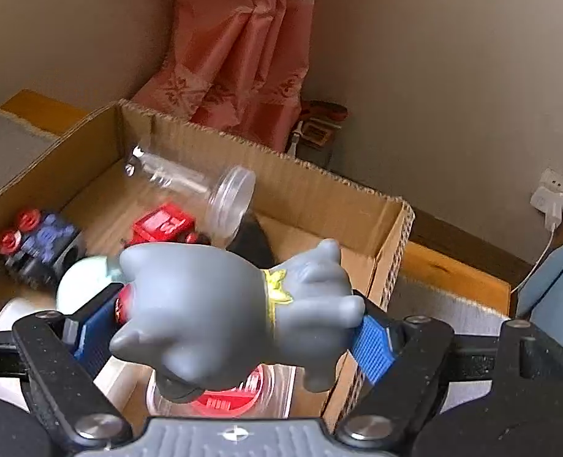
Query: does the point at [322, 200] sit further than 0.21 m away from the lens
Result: yes
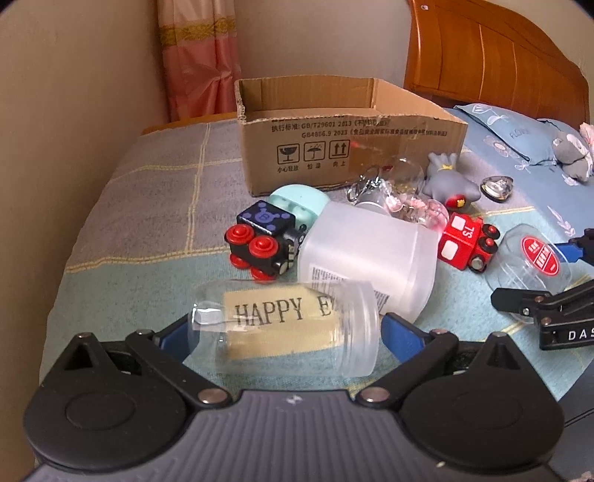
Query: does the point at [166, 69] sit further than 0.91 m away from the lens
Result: no
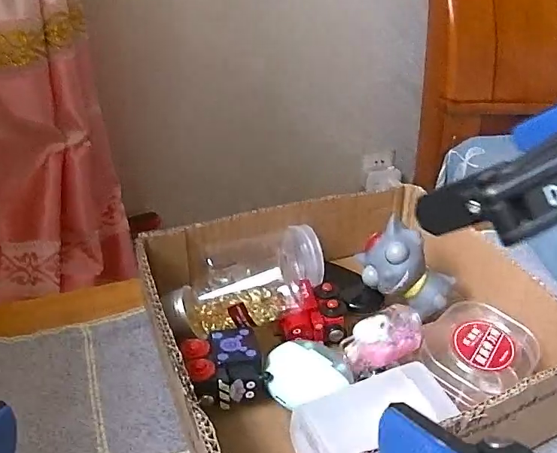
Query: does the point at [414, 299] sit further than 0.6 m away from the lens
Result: no
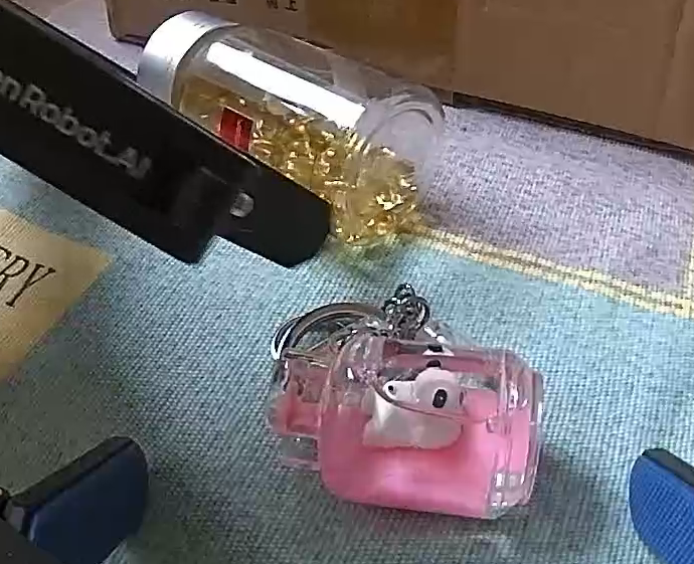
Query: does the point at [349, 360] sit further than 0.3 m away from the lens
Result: no
